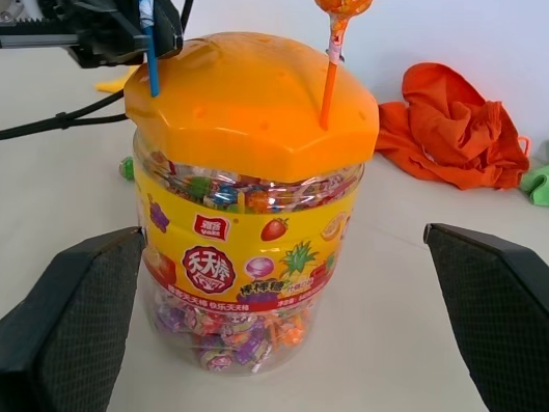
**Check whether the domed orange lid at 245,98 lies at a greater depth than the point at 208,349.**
no

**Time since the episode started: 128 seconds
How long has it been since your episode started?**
128 seconds.

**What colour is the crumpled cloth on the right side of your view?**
The crumpled cloth is orange-red.

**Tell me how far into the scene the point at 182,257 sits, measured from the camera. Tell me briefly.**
Roughly 23.1 cm from the viewpoint.

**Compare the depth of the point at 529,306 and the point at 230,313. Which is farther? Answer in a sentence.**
I'd go with the point at 230,313.

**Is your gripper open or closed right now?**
It is open.

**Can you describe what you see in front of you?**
A large clear plastic jar full of wrapped sweets stands on a pale surface, with a yellow fruit-patterned label and lollipop sticks poking up from its top. Behind it there is a crumpled cloth, a bit of green fabric and a small green-wrapped item, while black cables and a dark device appear at the upper left. Two dark gripper fingers show at the left and right edges.

